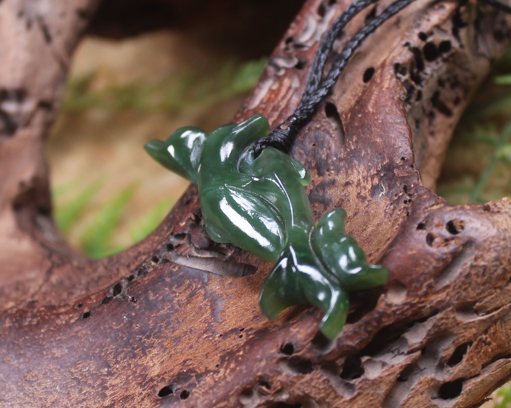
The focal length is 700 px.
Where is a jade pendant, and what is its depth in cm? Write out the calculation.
Location: (271, 218)
Edges: (185, 128), (347, 314)
Apparent size = sqrt((347 - 185)^2 + (314 - 128)^2) = 247 px
Real size: about 3.5 cm
Distance = focal length * real size / apparent size = 700 * 3.5 / 247 = 9.9 cm
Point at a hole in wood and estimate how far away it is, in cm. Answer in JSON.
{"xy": [335, 122], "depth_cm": 11.6}
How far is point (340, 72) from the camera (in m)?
0.12
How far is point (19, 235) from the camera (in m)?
0.14
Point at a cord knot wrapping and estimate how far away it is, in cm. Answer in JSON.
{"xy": [280, 136], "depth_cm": 10.9}
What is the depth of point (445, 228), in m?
0.09
